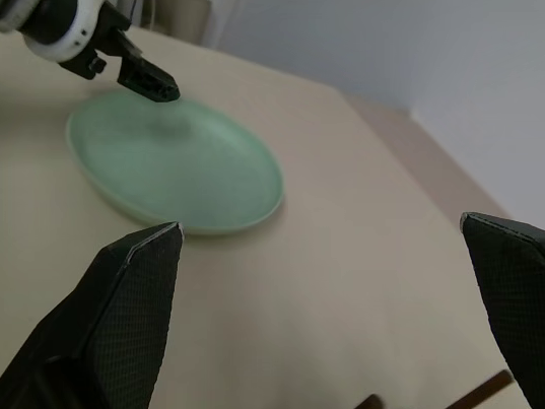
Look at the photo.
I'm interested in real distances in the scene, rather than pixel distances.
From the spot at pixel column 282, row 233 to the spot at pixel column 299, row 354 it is 5in.
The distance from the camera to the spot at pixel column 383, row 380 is 11in.
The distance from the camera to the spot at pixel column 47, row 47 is 12in.
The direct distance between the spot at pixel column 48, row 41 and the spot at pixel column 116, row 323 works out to 12in.
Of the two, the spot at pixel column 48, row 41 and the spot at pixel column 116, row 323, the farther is the spot at pixel column 48, row 41.
